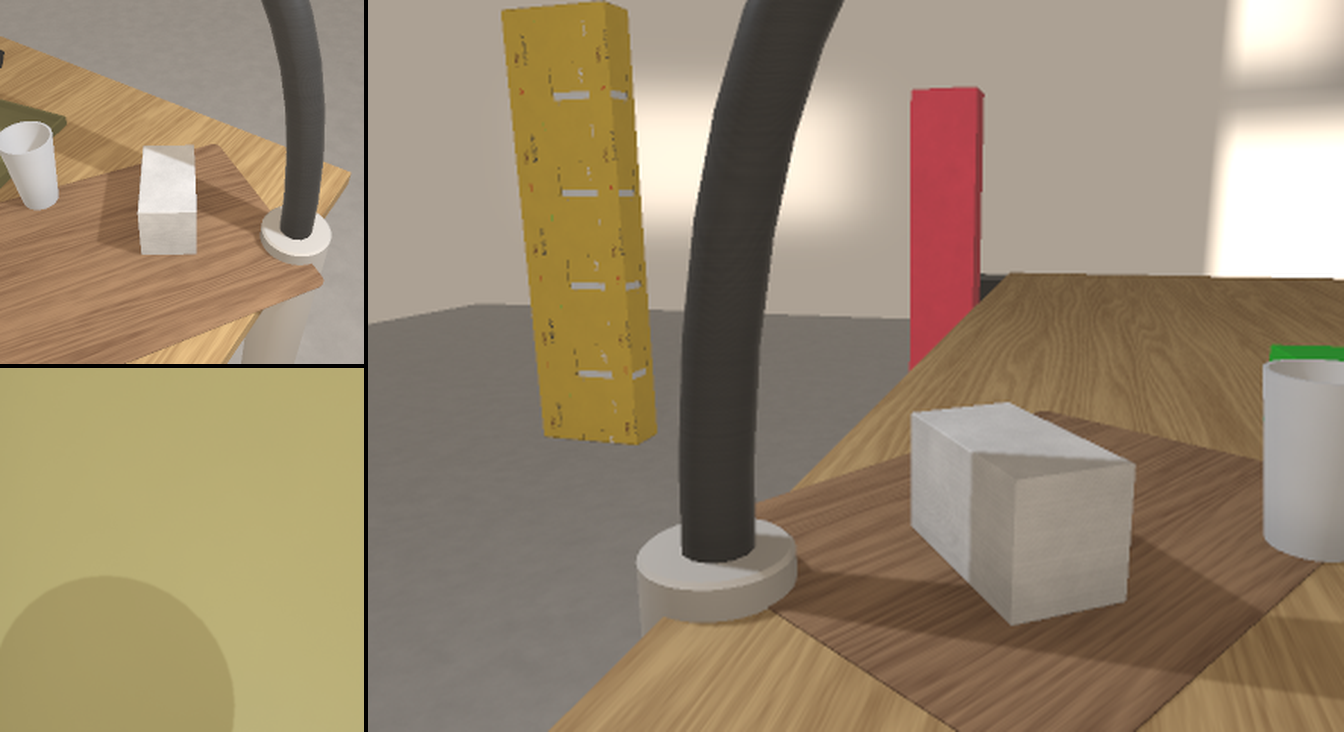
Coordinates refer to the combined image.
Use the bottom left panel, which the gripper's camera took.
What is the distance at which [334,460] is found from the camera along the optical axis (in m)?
0.175

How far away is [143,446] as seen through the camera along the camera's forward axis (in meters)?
0.186

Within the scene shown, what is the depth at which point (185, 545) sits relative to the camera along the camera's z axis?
0.610ft

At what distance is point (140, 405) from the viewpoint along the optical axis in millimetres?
185

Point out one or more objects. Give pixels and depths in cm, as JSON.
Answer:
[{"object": "tray", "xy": [303, 519], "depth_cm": 17.9}]

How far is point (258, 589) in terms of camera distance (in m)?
0.183

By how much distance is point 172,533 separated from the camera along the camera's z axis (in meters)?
0.186

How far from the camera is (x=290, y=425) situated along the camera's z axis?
0.580 feet

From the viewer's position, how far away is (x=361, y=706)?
18.0 cm
